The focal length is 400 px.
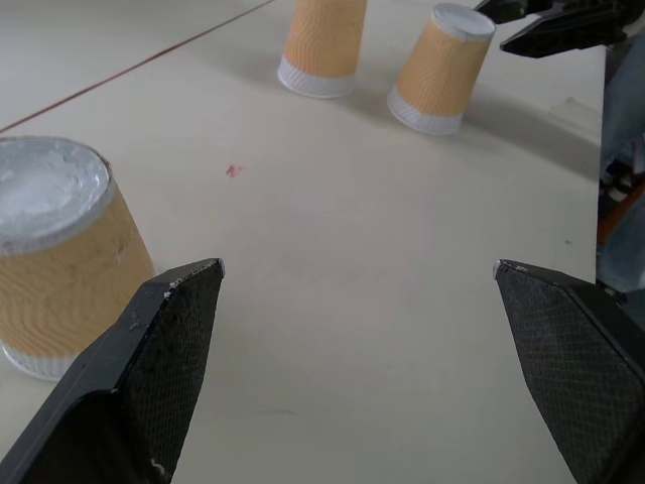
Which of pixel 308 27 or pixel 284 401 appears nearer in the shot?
pixel 284 401

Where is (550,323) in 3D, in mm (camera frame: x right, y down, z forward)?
(45, 16, 77)

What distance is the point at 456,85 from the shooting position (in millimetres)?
324

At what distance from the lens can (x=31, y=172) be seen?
0.466 ft

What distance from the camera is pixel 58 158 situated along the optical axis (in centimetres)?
14.6

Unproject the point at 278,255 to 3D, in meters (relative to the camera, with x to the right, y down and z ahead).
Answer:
(-0.027, 0.008, 0.241)

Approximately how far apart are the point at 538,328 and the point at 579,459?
2.4 centimetres

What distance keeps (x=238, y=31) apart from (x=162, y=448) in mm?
417

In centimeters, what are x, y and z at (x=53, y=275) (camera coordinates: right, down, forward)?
(-9.3, 1.2, 13.6)

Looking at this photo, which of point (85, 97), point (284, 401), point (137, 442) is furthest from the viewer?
point (85, 97)

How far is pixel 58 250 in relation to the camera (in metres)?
0.132

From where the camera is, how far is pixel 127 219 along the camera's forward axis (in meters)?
0.159

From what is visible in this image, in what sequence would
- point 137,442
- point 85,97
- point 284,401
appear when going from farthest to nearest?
point 85,97 > point 284,401 > point 137,442

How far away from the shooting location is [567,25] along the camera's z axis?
30.9 cm

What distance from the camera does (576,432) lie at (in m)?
0.069

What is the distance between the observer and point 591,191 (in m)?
0.351

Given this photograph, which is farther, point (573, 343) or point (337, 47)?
point (337, 47)

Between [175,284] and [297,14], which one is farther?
[297,14]

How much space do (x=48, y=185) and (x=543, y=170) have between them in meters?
0.367

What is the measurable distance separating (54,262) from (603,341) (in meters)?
0.153

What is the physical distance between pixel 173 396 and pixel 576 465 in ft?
0.236

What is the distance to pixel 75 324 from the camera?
15.7 cm

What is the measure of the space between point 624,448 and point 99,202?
153 millimetres
